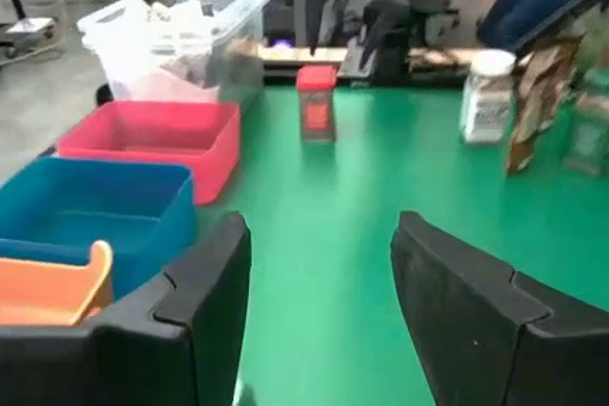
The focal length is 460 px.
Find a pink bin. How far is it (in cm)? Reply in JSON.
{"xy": [137, 131], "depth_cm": 61.4}
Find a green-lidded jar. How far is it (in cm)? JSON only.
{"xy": [605, 101], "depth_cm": 48.0}
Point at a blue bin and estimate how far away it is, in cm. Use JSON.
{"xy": [71, 203], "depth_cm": 51.4}
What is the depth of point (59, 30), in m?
4.68
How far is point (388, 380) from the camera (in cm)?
32.2
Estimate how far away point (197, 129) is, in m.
0.60
